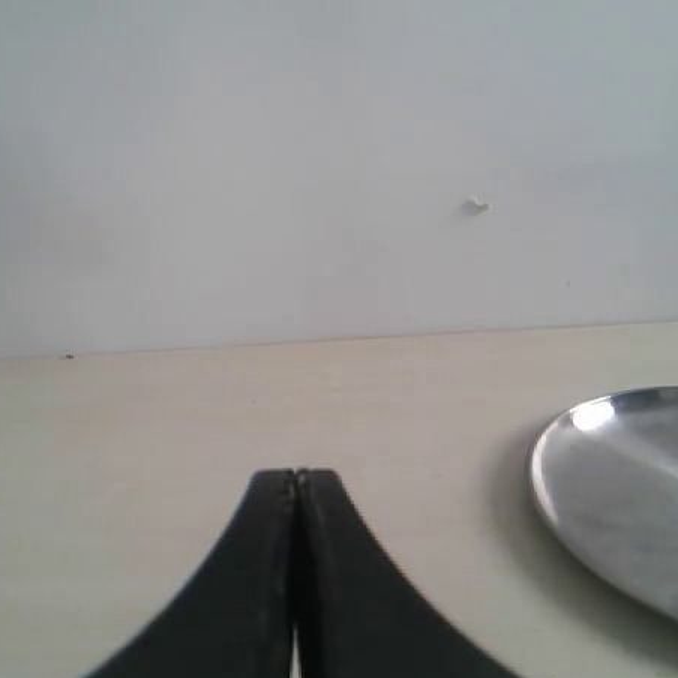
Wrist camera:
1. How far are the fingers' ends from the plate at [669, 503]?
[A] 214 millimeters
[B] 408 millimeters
B
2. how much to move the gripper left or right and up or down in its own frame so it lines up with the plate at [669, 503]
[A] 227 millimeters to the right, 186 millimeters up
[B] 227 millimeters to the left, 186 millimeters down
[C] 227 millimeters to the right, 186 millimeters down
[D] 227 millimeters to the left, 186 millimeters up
C
